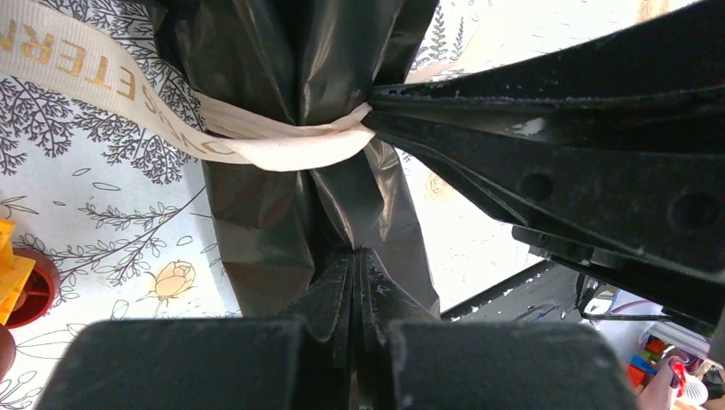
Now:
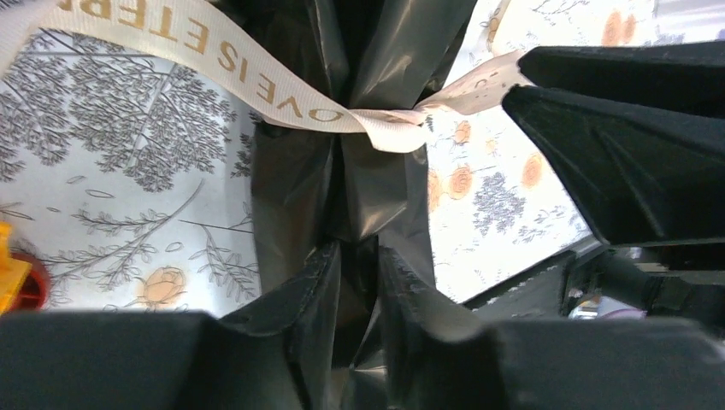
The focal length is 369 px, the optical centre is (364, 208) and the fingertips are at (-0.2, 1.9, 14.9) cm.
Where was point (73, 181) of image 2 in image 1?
[78, 174]
